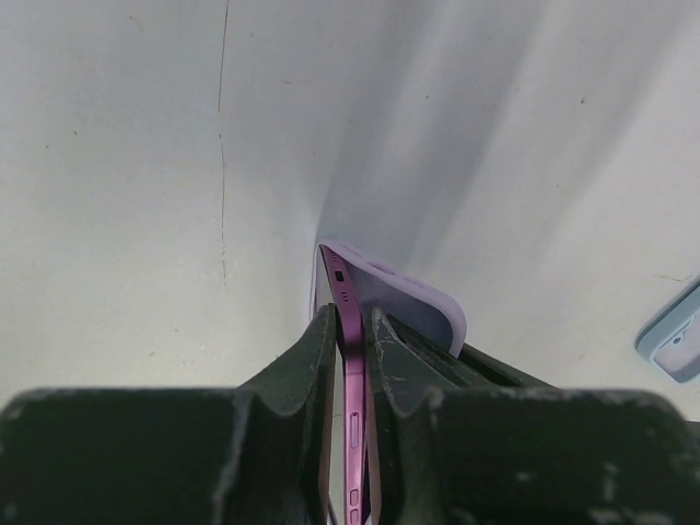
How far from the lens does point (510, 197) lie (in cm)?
20.8

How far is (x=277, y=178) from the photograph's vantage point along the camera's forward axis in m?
0.17

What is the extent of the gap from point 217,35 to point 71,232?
92 mm

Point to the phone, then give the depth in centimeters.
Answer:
[352, 372], 13.6 centimeters

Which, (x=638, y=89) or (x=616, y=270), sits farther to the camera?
(x=616, y=270)

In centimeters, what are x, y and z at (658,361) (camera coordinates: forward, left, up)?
(30.7, -22.1, -6.9)

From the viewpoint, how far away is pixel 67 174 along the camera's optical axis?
0.501 feet

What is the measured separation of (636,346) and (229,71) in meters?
0.31

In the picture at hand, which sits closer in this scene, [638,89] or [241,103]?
[241,103]

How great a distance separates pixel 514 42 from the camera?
0.17 meters

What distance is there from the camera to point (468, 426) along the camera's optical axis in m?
0.03

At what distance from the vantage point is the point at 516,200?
210 mm

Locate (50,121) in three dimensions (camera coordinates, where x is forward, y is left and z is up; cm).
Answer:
(14.3, 10.3, 4.9)

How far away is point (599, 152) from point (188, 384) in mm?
235

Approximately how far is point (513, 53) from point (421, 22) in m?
0.04

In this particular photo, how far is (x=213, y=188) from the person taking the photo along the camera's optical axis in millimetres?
169

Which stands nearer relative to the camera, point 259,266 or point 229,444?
point 229,444

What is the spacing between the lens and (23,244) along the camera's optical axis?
161 millimetres
